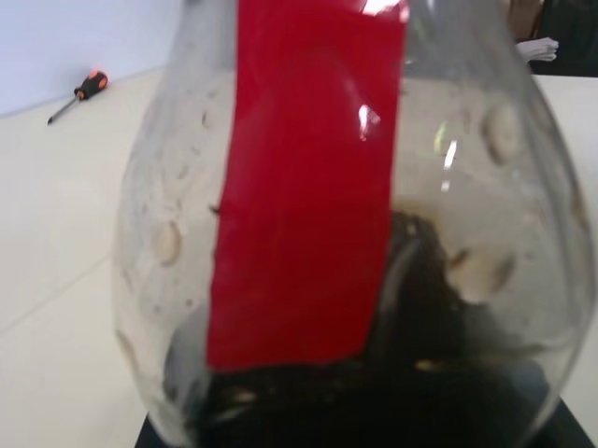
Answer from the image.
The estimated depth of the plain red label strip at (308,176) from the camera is 5 inches.
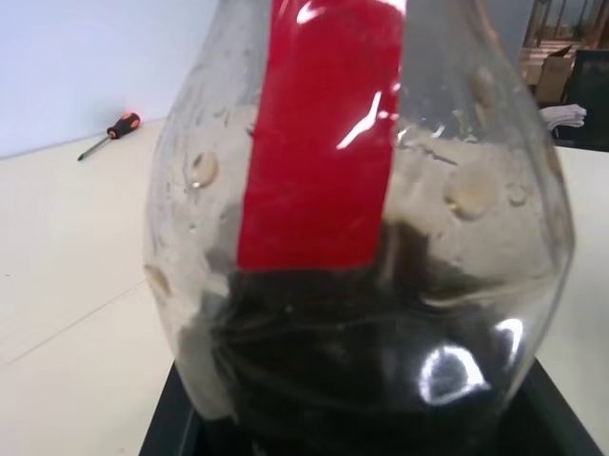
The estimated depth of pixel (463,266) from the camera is 5 inches.
